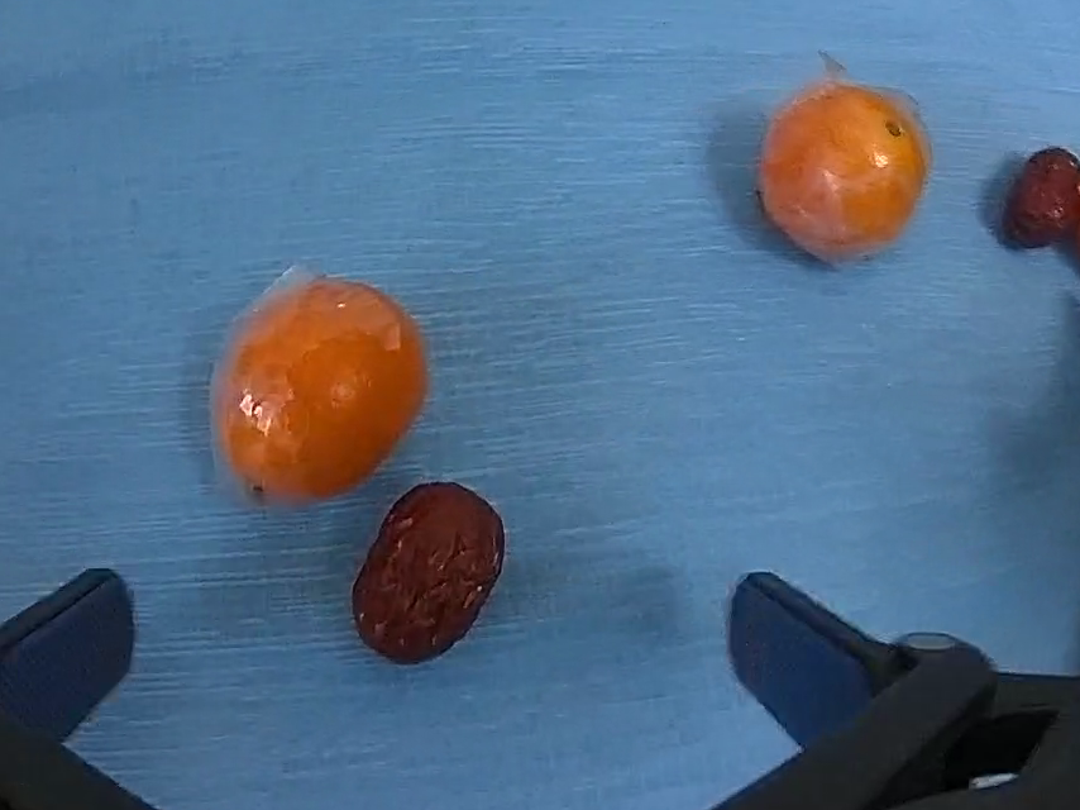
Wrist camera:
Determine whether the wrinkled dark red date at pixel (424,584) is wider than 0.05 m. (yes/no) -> no
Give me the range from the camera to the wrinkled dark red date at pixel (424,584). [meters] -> Maybe 0.15 m.
